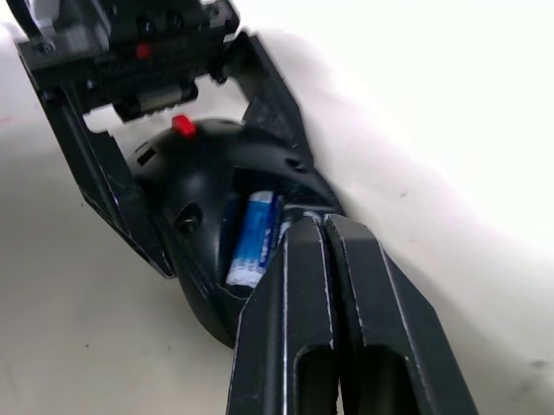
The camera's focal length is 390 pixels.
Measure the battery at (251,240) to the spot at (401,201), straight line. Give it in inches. 2.7
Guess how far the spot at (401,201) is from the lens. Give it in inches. 6.1
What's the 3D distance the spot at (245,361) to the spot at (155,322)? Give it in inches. 2.9
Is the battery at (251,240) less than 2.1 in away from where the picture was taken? No.
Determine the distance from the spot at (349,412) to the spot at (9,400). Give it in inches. 3.9
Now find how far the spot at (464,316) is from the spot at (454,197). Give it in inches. 2.1
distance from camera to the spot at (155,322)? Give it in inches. 4.9
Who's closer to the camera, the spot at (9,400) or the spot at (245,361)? spot at (245,361)
